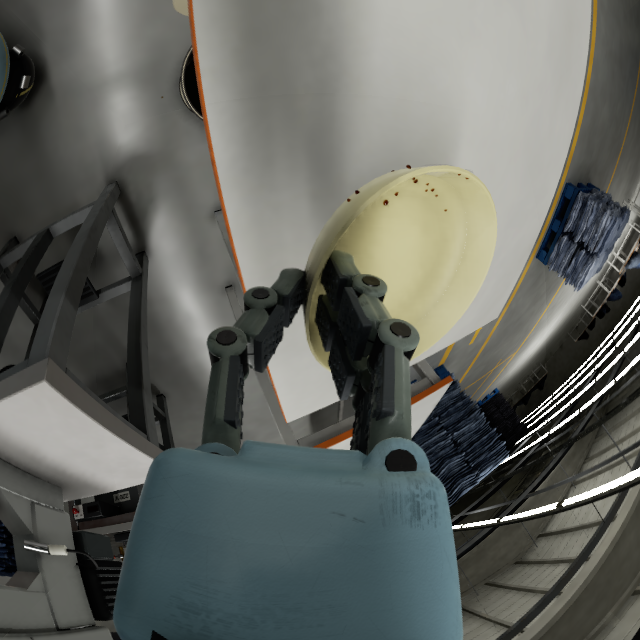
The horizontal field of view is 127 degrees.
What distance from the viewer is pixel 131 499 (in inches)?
32.76

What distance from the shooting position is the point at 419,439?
252.7 centimetres

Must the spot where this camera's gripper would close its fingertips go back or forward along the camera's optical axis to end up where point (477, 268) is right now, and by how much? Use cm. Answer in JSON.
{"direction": "forward", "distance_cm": 5.0}

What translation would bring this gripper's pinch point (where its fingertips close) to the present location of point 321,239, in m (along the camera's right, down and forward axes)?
(0.005, -0.024, -0.014)

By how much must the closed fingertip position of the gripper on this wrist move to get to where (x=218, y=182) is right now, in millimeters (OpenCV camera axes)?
(-64, -78, 24)

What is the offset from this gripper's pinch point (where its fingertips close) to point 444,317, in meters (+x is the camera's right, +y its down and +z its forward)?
(0.105, 0.011, 0.075)

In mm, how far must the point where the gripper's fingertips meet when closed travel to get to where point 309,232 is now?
103

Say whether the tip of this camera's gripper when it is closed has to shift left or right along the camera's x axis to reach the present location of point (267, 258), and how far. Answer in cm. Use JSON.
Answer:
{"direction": "left", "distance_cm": 3.9}

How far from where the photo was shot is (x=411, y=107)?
0.180 m

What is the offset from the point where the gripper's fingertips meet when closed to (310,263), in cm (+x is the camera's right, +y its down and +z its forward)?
(-0.1, -1.4, -0.8)

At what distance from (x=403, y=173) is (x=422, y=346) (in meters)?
0.145

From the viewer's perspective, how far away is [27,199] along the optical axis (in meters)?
0.508

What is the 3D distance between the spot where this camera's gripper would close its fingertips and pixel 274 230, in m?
0.094

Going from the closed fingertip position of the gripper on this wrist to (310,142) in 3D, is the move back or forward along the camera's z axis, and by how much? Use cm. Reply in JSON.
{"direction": "forward", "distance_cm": 3.0}

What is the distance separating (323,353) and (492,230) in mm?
141

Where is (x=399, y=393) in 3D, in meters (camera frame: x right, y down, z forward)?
(0.022, 0.020, 0.075)

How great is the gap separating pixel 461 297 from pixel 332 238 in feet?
0.470

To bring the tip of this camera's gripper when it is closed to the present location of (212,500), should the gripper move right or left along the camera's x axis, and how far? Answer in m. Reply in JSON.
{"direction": "left", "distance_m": 0.016}

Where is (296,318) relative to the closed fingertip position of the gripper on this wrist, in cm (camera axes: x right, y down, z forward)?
(-2.0, 1.2, 15.0)

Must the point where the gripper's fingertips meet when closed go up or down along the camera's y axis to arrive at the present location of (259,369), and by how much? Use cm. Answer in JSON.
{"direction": "down", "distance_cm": 3.3}
